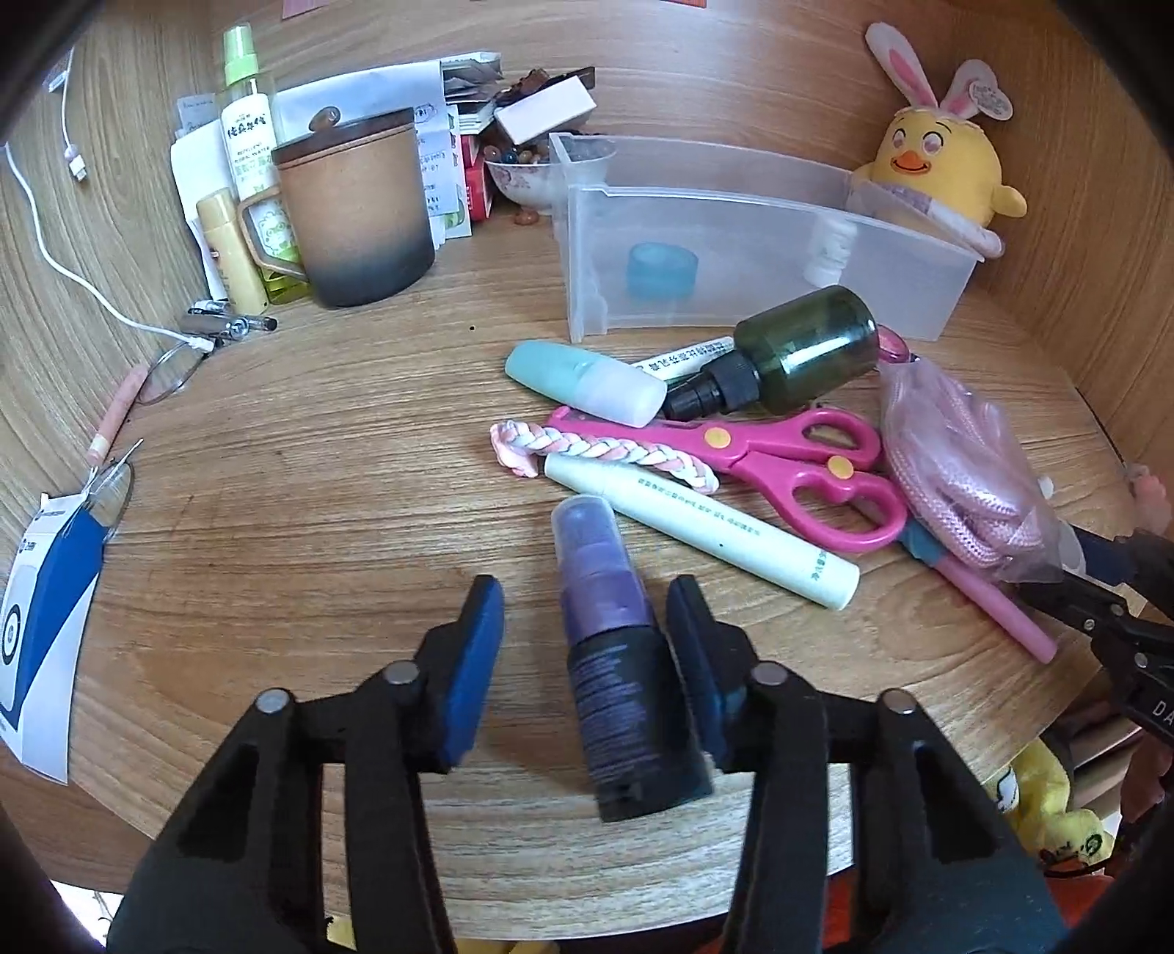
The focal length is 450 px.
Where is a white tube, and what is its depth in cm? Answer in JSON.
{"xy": [662, 505], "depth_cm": 13.4}
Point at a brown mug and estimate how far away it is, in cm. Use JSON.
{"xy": [348, 187], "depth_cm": 18.0}
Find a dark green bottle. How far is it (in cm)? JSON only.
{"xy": [808, 346], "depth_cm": 15.1}
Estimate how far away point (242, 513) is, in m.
0.145
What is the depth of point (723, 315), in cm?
21.3
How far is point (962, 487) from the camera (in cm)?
10.4
